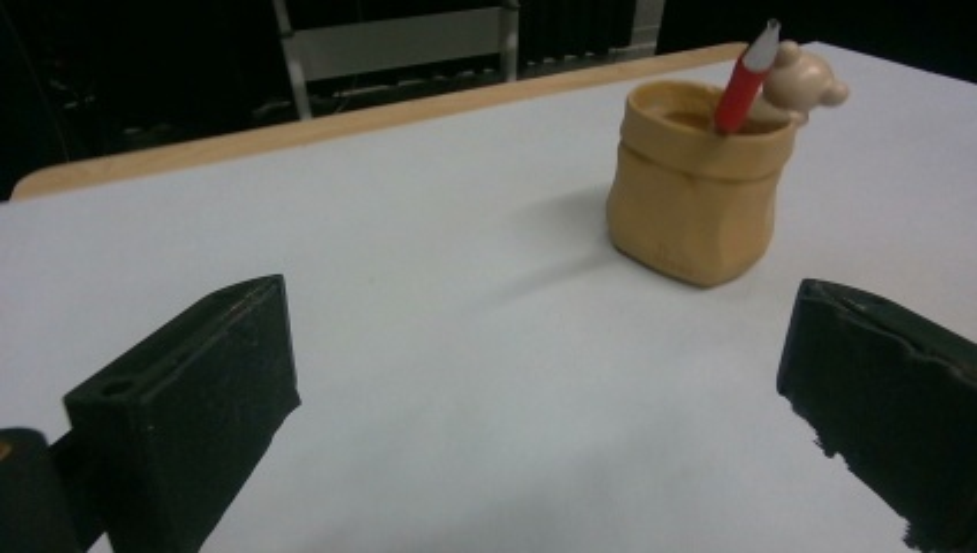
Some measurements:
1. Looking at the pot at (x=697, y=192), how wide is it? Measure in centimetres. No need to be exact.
7 cm
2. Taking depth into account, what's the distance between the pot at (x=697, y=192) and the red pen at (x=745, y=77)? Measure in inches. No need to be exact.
2 in
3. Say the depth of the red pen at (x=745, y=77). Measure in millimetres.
189 mm
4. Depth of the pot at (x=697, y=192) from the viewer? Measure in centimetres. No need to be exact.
22 cm
